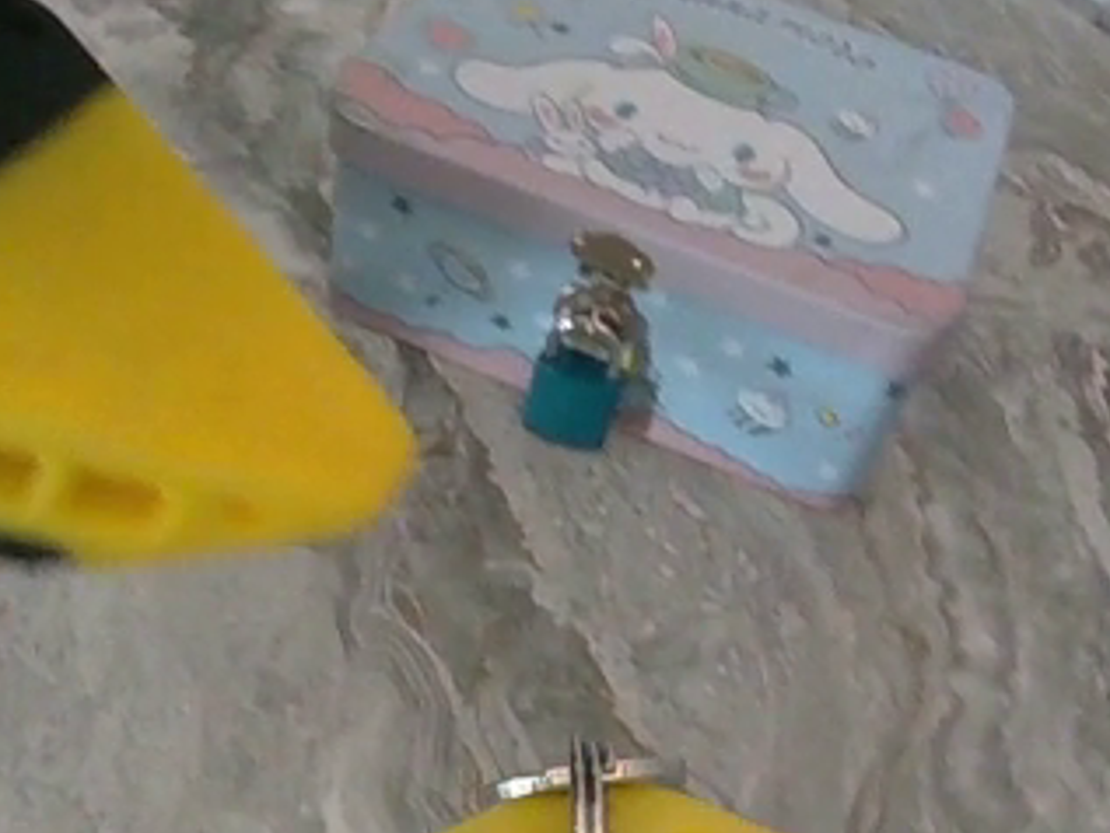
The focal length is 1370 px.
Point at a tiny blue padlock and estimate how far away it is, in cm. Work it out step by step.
Position in the image: (593, 358)
Edge pixels: (549, 328), (649, 360)
Size in the image = sqrt((649 - 549)**2 + (360 - 328)**2) = 105 px
Actual size ~ 2.9 cm
Distance = focal length * actual size / size in the image = 1370 * 2.9 / 105 = 37.8 cm
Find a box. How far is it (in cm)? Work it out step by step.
Position in the image: (765, 173)
Edge pixels: (333, 97), (952, 323)
Size in the image = sqrt((952 - 333)**2 + (323 - 97)**2) = 659 px
Actual size ~ 16.9 cm
Distance = focal length * actual size / size in the image = 1370 * 16.9 / 659 = 35.1 cm
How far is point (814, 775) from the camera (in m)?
0.329
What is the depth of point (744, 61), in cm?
40.3
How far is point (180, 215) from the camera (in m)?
0.158
